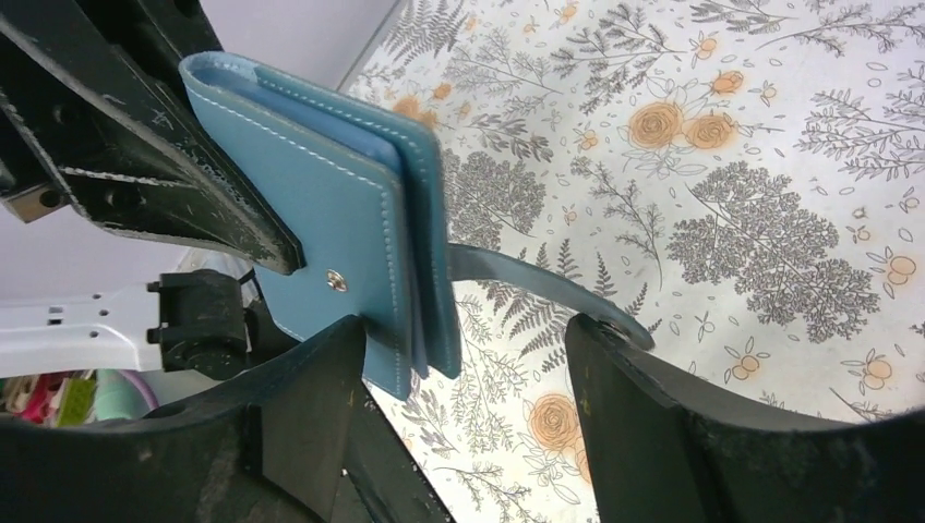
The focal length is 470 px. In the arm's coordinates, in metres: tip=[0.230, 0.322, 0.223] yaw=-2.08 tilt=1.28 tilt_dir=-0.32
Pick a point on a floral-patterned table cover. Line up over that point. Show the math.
Floral-patterned table cover: at (682, 138)
Spot straight below the gripper: (464, 324)
Error right in the picture ≈ 0.053 m
Error up in the picture ≈ 0.175 m
Picture right, in the arm's axes = (cos(yaw), sin(yaw)) = (cos(-2.08), sin(-2.08)) = (-0.487, -0.873)
Picture up, in the arm's axes = (-sin(yaw), cos(yaw)) = (0.873, -0.487)
Move = error right * picture right + error up * picture up = 0.053 * (-0.487, -0.873) + 0.175 * (0.873, -0.487) = (0.127, -0.131) m
Goal = tip + move = (0.230, 0.322) + (0.127, -0.131) = (0.357, 0.191) m
Length of the move = sqrt(0.127^2 + (-0.131)^2) = 0.182 m
Lined up before the move (within 0.02 m)? 0.182 >= 0.02, so no
